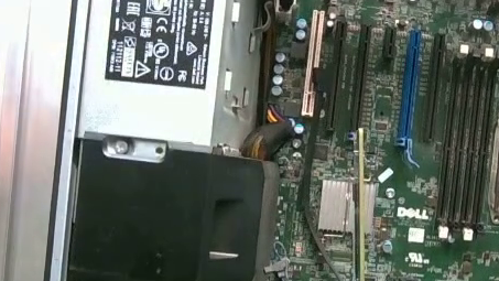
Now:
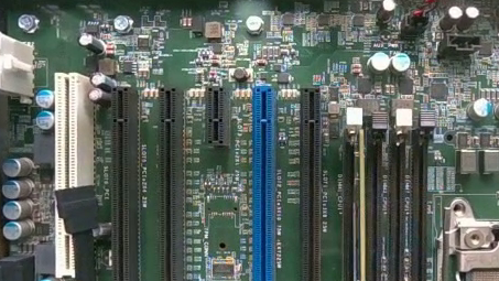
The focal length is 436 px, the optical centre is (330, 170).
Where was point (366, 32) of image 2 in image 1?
[469, 8]
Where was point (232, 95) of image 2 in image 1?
[396, 33]
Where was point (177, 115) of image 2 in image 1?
[369, 40]
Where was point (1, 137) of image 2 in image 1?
[274, 41]
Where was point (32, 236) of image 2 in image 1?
[281, 97]
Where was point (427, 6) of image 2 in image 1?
out of view
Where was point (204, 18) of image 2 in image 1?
out of view
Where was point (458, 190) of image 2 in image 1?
out of view
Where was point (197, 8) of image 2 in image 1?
out of view
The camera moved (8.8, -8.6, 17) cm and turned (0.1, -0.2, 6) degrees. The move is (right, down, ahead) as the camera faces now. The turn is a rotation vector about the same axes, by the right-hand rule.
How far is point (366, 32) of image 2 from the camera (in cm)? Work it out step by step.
In image 1: (469, 8)
Lens distortion: small
With the camera's turn undone = (469, 8) rotated by (-0.1, 0.2, -6) degrees = (453, -5)
Parallax in x = 453 - 366 = 87 px
Pixels from centre = 453 - 330 = 123 px
Depth = (focal length · move right - pixels from centre · move ahead) / parallax = (436 · 8.8 - 123 · 17) / 87 = (3836.8 - 2091) / 87 = 1745.8 / 87 = 20.1 cm
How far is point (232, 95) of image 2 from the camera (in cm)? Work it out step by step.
In image 1: (396, 33)
Lens distortion: small
With the camera's turn undone = (396, 33) rotated by (-0.1, 0.2, -6) degrees = (383, 28)
Parallax in x = 383 - 232 = 151 px
Pixels from centre = 383 - 330 = 53 px
Depth = (focal length · move right - pixels from centre · move ahead) / parallax = (436 · 8.8 - 53 · 17) / 151 = (3836.8 - 901) / 151 = 2935.8 / 151 = 19.4 cm
